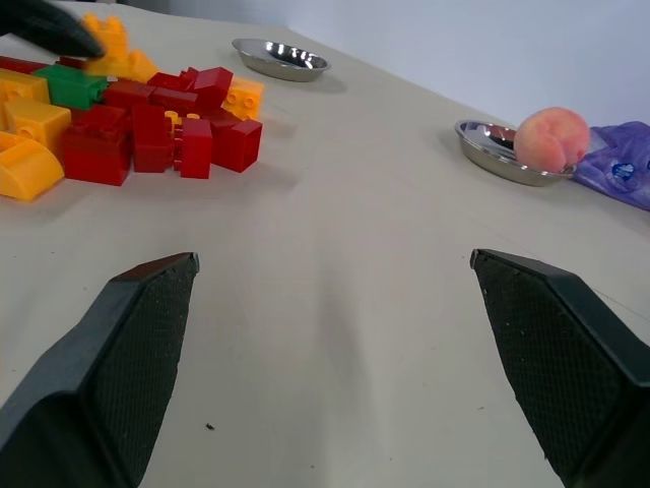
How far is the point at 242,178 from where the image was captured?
29.1 centimetres

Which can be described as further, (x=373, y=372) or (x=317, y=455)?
(x=373, y=372)

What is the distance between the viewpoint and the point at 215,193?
0.267 metres

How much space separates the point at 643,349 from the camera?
6.2cm

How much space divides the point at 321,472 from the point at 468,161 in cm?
39.4

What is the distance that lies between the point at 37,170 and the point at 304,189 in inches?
6.56

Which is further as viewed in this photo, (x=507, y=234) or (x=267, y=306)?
(x=507, y=234)

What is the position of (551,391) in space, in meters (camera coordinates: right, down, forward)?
(0.042, 0.027, 0.072)

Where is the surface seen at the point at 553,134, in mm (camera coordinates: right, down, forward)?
(247, -114, 419)

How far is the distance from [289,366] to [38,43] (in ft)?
0.910

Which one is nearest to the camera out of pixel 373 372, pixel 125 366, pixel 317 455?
pixel 125 366

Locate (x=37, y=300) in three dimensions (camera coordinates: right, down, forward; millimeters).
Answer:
(-119, 24, 167)

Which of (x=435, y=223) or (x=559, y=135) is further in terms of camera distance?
(x=559, y=135)

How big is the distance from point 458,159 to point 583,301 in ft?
1.339

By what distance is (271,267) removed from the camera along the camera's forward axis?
0.220m

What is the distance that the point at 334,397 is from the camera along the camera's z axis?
16.8 cm

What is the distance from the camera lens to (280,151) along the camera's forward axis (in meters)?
0.343

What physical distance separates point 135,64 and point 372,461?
33.4 cm

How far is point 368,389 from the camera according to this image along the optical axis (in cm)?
17.4

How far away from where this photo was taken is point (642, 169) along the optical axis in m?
0.460

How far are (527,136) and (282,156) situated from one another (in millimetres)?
280

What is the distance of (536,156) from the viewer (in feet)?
1.418

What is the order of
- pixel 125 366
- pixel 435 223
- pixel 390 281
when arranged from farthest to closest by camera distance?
pixel 435 223 → pixel 390 281 → pixel 125 366
